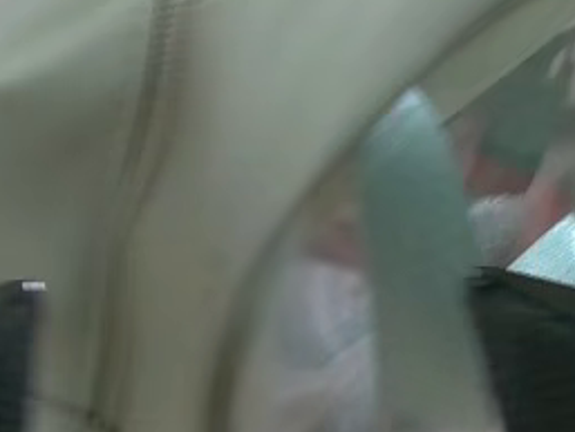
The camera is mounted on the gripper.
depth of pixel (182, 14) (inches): 5.3
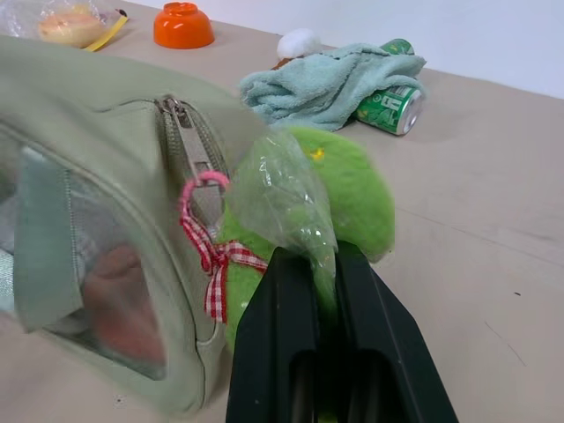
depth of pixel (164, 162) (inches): 4.8
